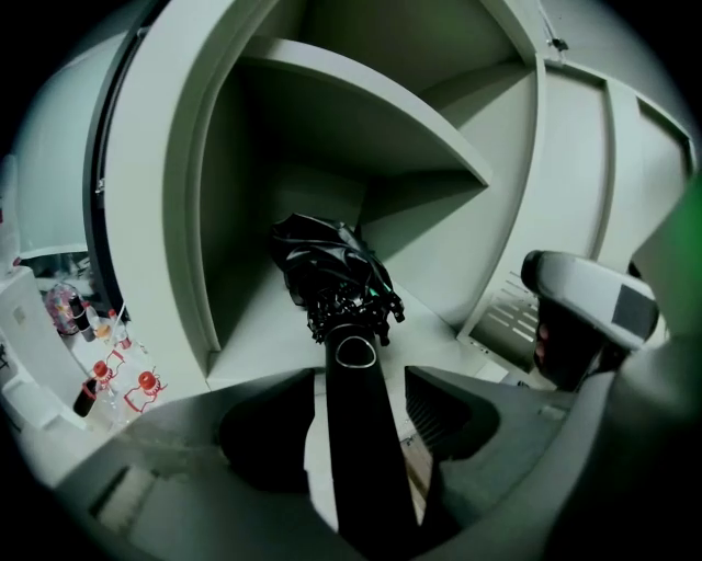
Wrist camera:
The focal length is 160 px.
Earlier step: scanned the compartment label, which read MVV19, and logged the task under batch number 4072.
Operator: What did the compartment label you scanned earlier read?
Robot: MVV19
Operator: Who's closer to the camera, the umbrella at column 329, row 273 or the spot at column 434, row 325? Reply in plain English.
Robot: I'd say the umbrella at column 329, row 273.
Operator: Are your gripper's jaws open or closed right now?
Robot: Closed around a black handle
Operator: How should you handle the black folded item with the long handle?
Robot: Keep a firm grip on the handle and move it slowly so its loose folds don't snag on the cabinet edges.
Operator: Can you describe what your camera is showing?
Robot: My gripper is holding a folded black umbrella by its handle in front of an open, pale cabinet compartment with a shelf, with some bottles and red-topped items off to the left.
